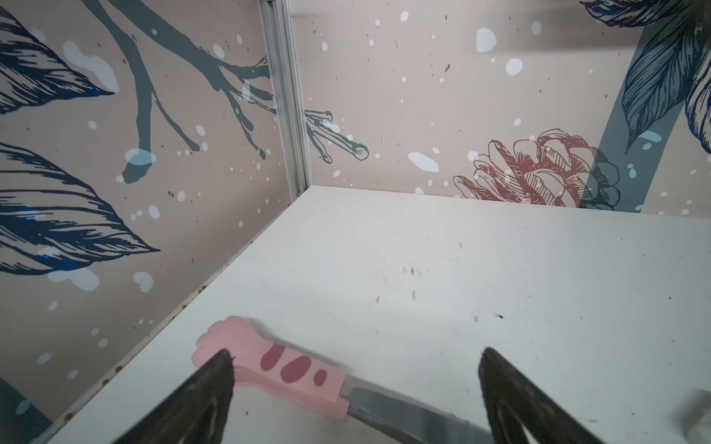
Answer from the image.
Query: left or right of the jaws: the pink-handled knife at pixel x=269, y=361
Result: Left
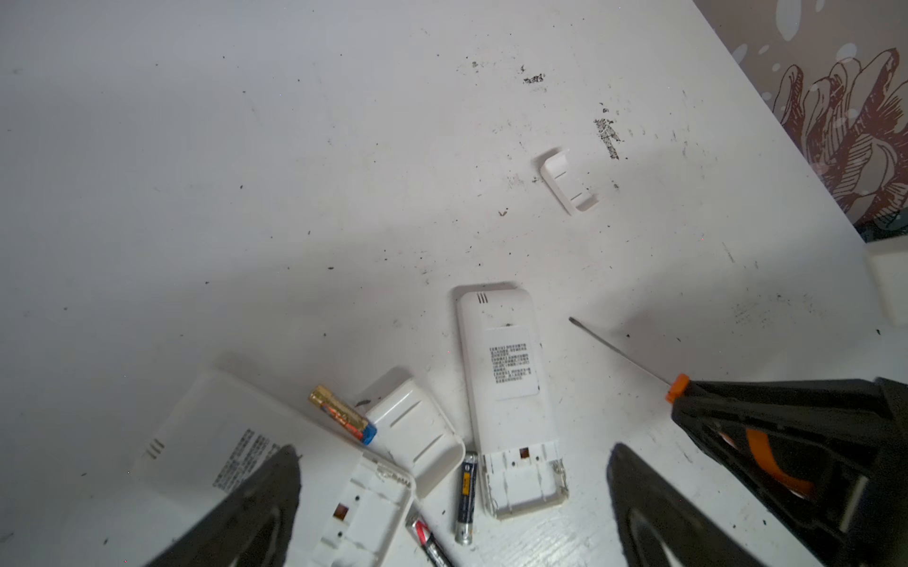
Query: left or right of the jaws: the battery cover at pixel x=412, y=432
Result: Left
